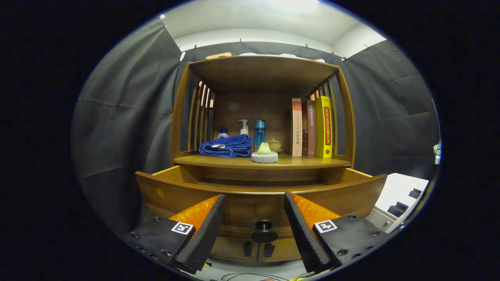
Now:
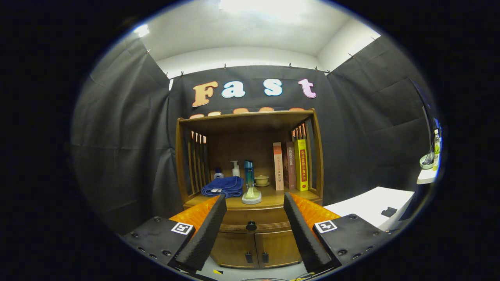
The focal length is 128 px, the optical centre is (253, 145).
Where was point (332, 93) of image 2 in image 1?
[349, 77]
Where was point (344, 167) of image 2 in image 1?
[357, 150]
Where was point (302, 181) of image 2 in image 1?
[325, 145]
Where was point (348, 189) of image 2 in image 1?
hidden
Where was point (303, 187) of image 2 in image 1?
[327, 153]
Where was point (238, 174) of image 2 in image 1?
[247, 134]
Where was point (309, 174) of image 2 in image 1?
[334, 137]
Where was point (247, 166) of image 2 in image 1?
[258, 126]
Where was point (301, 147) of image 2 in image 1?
[325, 104]
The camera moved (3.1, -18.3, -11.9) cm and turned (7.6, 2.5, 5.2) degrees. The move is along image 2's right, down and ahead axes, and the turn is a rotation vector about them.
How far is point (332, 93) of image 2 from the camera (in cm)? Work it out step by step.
In image 1: (349, 77)
Lens distortion: too large to triangulate
Depth ≈ 145.5 cm
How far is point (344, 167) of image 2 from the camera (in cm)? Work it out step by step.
In image 1: (357, 150)
Lens distortion: too large to triangulate
Depth ≈ 121.2 cm
